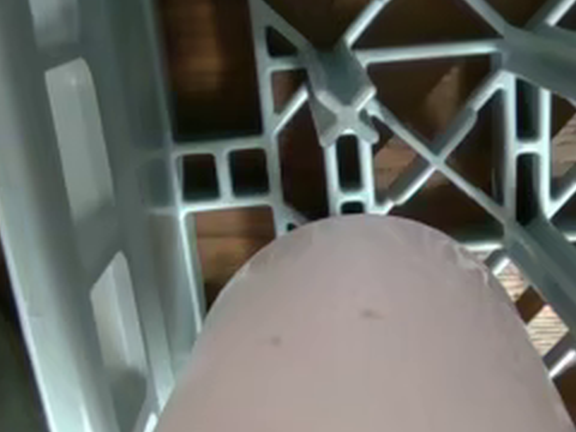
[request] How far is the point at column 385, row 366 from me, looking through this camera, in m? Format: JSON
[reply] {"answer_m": 0.08}
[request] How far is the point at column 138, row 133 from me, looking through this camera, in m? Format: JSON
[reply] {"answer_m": 0.19}
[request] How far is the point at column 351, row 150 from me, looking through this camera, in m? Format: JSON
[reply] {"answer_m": 0.22}
